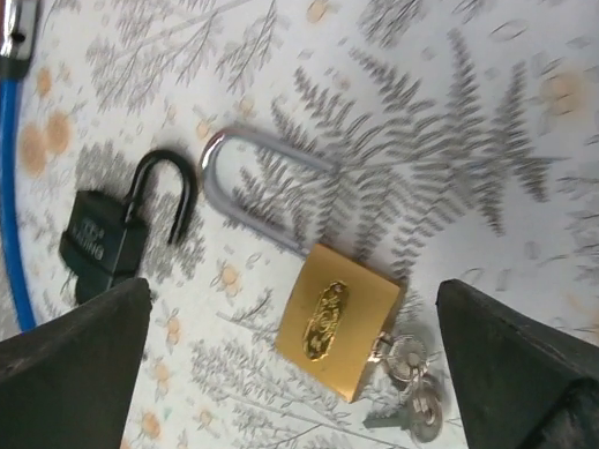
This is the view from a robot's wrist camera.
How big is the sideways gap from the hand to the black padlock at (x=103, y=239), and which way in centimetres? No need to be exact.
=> 11 cm left
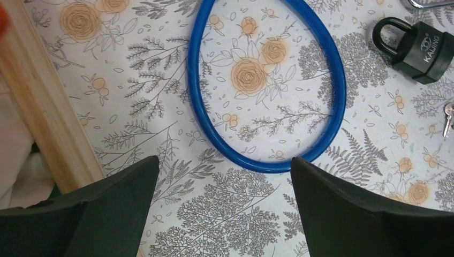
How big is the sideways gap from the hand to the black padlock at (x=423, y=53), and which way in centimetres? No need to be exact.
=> 22 cm right
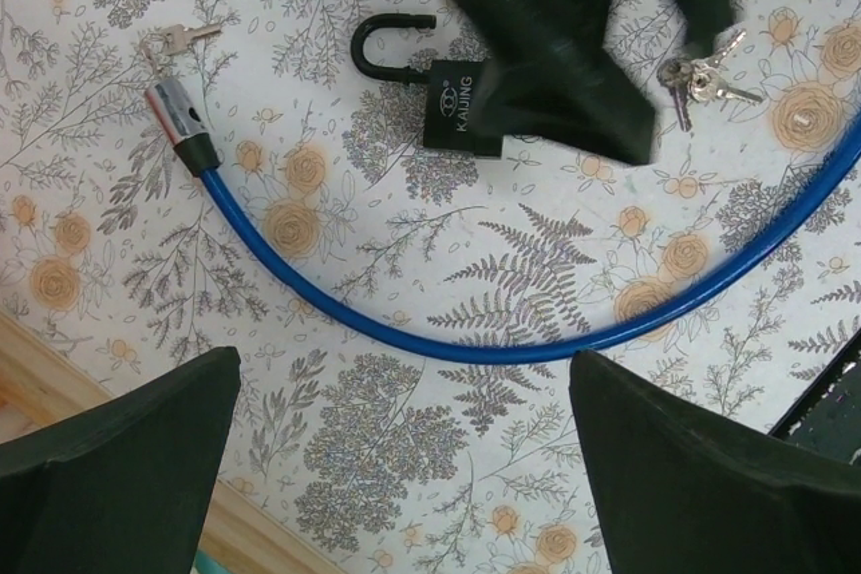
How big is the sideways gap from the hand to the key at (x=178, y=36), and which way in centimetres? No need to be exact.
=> 15 cm left
